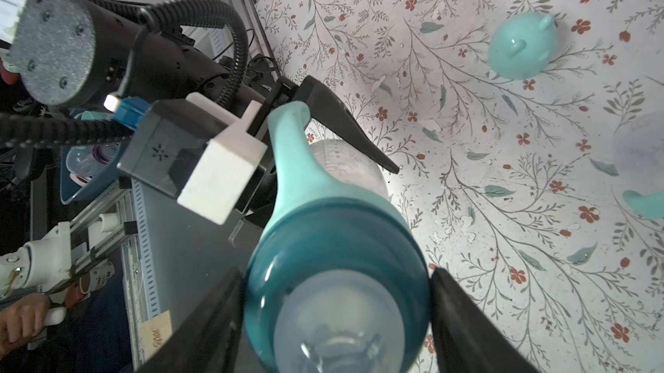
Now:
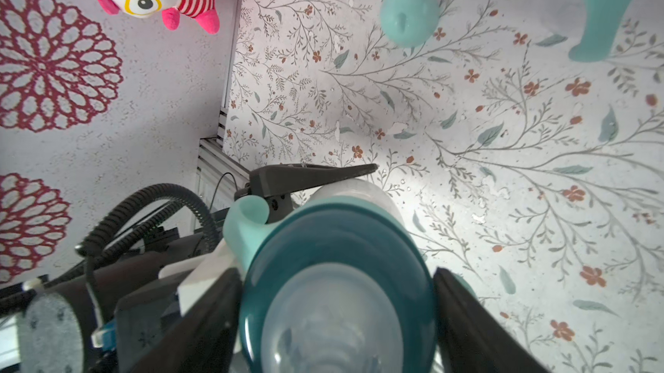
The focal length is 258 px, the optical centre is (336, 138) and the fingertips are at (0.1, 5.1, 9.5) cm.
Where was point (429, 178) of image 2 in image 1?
[423, 182]
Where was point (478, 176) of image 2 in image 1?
[462, 211]
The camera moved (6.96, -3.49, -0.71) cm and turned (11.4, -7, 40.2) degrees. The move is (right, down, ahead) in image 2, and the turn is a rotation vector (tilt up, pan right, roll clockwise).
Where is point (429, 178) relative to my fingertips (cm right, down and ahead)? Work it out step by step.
In image 1: (423, 182)
Lens distortion: small
Corrected for the turn = (423, 182) rotated by (-11.4, 7, -40.2) degrees = (487, 151)
Parallax in x = 487 - 429 = 58 px
Pixels from centre = 487 - 336 = 151 px
Depth = (focal length * move right - pixels from centre * move ahead) / parallax = (258 * 6.96 - 151 * (-0.71)) / 58 = (1795.68 - (-107.21)) / 58 = 1902.89 / 58 = 32.8 cm
Right of the camera ≈ 11.8 cm
Down from the camera ≈ 4.8 cm
From the fingertips = (right, down, depth) - fingertips = (11.8, 4.8, 32.8) - (0.1, 5.1, 9.5) = (11.7, -0.3, 23.3) cm
Would the fingertips close on that exact spot? no
